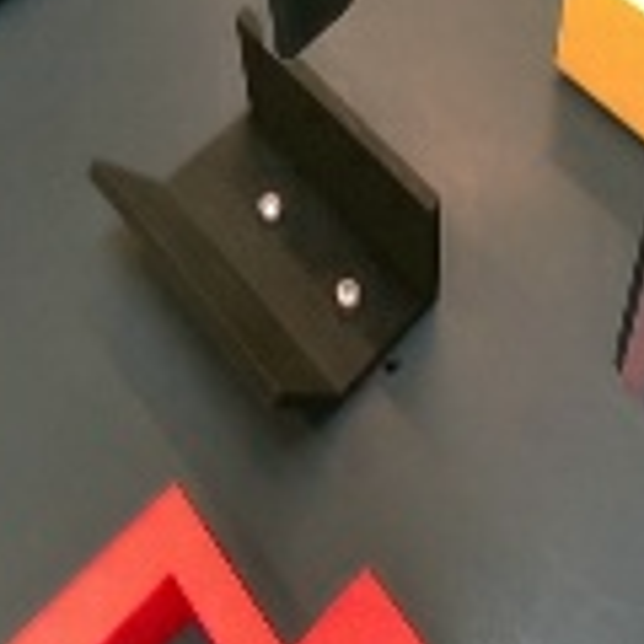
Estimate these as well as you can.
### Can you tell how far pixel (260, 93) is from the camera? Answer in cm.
38.9 cm.

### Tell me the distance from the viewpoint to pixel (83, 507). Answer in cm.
33.1 cm.

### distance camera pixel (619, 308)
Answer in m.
0.348 m.

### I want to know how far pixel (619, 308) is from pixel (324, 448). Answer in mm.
134 mm.

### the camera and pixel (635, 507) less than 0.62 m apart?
Yes.

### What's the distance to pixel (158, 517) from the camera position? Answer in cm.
29.3 cm.

